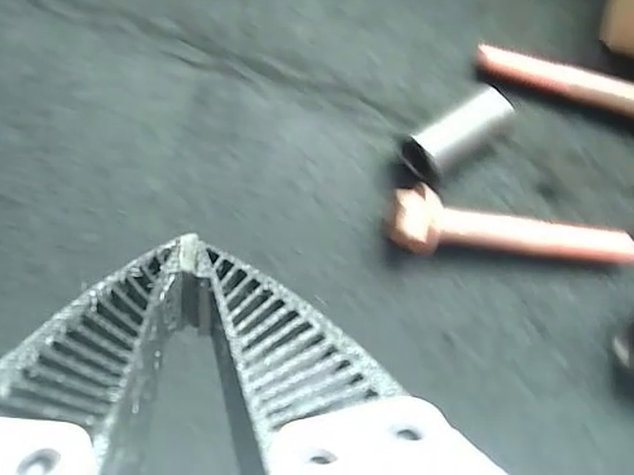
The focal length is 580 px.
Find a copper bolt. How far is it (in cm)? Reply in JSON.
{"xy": [423, 223], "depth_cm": 16.7}
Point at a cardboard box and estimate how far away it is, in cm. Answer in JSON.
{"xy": [633, 29], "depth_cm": 20.3}
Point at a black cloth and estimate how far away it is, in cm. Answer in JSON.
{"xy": [110, 55], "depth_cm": 20.5}
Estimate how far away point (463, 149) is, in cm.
17.9
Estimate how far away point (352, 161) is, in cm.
19.0
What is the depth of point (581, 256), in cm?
17.3
